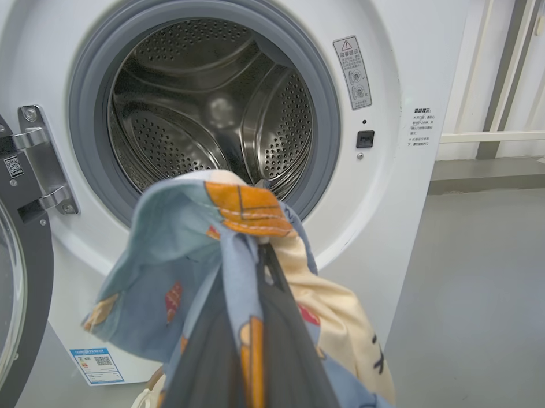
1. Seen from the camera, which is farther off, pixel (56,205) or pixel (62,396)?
pixel (62,396)
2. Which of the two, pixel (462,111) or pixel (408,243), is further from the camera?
pixel (462,111)
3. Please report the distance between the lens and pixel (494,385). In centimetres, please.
50.3 cm
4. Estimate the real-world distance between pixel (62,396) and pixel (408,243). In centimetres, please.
69.4 cm
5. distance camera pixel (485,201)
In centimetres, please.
111.1 cm
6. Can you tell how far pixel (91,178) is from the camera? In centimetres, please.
33.4 cm
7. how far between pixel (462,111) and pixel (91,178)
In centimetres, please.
140.6 cm
